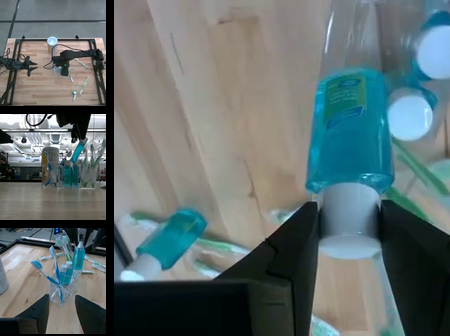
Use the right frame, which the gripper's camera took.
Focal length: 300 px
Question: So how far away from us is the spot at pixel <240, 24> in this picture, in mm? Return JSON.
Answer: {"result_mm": 241}

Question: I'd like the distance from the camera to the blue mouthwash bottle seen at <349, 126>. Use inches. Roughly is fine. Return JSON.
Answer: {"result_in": 5}

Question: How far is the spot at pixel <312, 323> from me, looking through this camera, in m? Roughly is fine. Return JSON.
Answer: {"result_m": 0.35}

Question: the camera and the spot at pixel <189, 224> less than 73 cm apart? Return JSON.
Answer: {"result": true}

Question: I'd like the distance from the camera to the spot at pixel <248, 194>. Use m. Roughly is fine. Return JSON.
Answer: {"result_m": 0.31}

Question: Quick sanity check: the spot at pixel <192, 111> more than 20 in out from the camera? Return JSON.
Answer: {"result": false}

